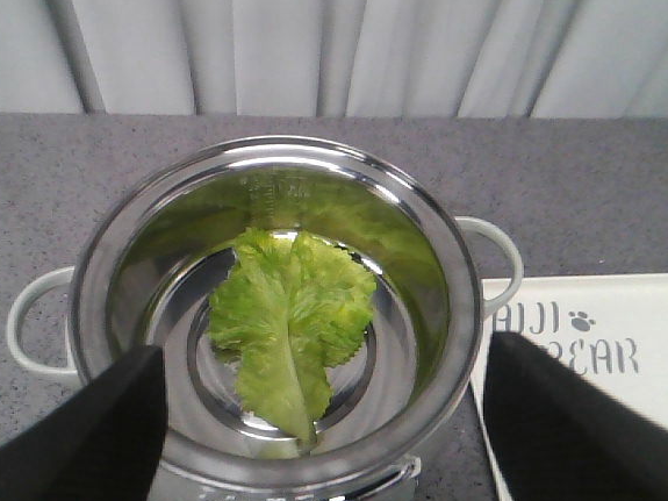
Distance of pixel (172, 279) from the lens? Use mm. Maybe 410 mm.
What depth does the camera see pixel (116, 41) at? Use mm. Roughly 545 mm.
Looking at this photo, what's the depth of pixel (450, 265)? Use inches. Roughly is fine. Depth: 14 in.
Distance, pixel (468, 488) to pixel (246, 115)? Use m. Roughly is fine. They're about 0.43 m apart.
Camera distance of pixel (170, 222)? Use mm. Somewhere near 385 mm.
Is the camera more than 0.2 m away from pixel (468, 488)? yes
